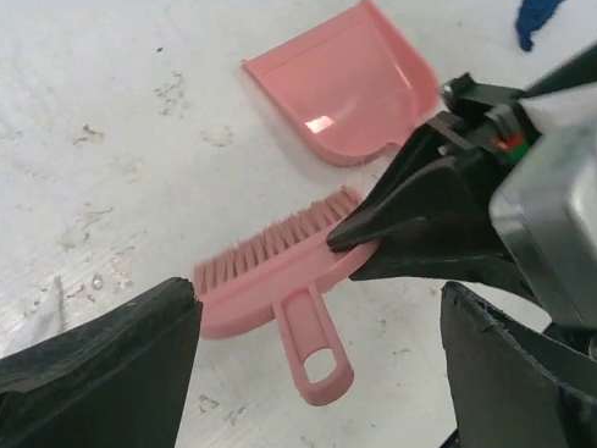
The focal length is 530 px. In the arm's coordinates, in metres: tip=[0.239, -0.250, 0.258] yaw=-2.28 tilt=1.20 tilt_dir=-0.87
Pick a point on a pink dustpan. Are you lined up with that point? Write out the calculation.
Pink dustpan: at (347, 95)
Going straight down, the gripper lands at: (226, 328)
Error right in the image ≈ 0.115 m
Error up in the image ≈ 0.217 m
Image right, in the arm's axes = (cos(yaw), sin(yaw)) = (cos(-2.28), sin(-2.28)) = (-0.651, -0.759)
Image up, in the arm's axes = (-sin(yaw), cos(yaw)) = (0.759, -0.651)
Move = error right × image right + error up × image up = 0.115 × (-0.651, -0.759) + 0.217 × (0.759, -0.651) = (0.090, -0.229) m
New position = tip + move = (0.239, -0.250) + (0.090, -0.229) = (0.329, -0.479) m
Length of the move = √(0.090² + (-0.229)²) = 0.246 m
Lined up (within 0.02 m)? 0.246 ≥ 0.02, so no
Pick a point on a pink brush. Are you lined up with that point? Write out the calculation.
Pink brush: at (274, 278)
Going straight down, the gripper lands at: (226, 328)
Error right in the image ≈ 0.020 m
Error up in the image ≈ 0.025 m
Image right, in the arm's axes = (cos(yaw), sin(yaw)) = (cos(-2.28), sin(-2.28)) = (-0.651, -0.759)
Image up, in the arm's axes = (-sin(yaw), cos(yaw)) = (0.759, -0.651)
Move = error right × image right + error up × image up = 0.020 × (-0.651, -0.759) + 0.025 × (0.759, -0.651) = (0.006, -0.031) m
New position = tip + move = (0.239, -0.250) + (0.006, -0.031) = (0.245, -0.281) m
Length of the move = √(0.006² + (-0.031)²) = 0.032 m
Lined up (within 0.02 m)? 0.032 ≥ 0.02, so no
